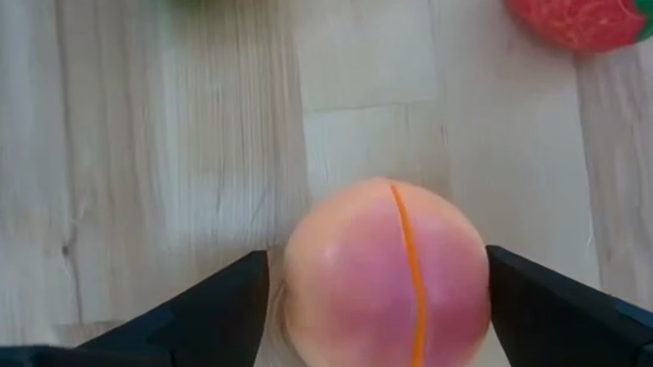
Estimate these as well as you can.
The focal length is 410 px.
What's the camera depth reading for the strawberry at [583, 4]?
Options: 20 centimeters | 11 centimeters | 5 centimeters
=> 11 centimeters
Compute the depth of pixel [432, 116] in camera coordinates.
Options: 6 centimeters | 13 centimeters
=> 13 centimeters
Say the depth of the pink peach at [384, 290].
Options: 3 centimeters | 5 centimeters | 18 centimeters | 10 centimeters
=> 10 centimeters
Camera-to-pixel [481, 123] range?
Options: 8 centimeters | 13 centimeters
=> 13 centimeters
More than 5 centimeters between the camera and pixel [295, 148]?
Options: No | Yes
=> Yes
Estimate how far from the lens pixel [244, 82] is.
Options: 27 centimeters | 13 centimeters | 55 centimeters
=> 13 centimeters
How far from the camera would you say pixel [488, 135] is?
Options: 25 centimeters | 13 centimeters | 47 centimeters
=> 13 centimeters
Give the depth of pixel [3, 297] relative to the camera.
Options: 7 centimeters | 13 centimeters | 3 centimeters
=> 13 centimeters
